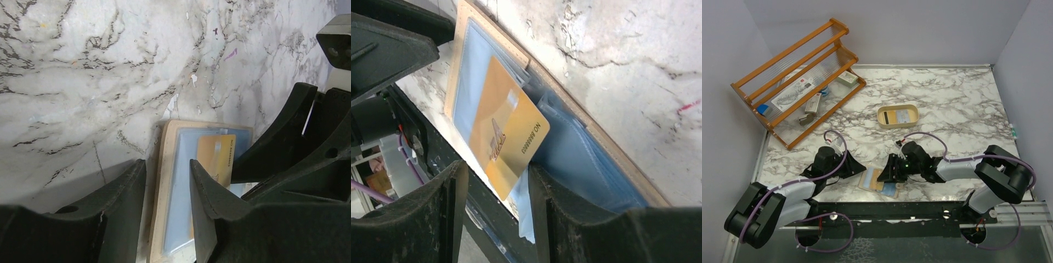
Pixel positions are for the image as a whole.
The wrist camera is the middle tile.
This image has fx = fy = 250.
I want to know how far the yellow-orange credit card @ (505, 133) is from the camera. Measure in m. Maybe 0.144m.
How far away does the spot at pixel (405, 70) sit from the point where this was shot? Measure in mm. Maybe 150mm.
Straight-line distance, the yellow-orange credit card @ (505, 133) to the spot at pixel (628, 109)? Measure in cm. Around 6.9cm.
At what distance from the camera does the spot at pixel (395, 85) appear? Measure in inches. Close to 13.8in.
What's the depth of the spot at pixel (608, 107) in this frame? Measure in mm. Estimated at 106mm.
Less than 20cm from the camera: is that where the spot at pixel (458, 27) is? Yes.
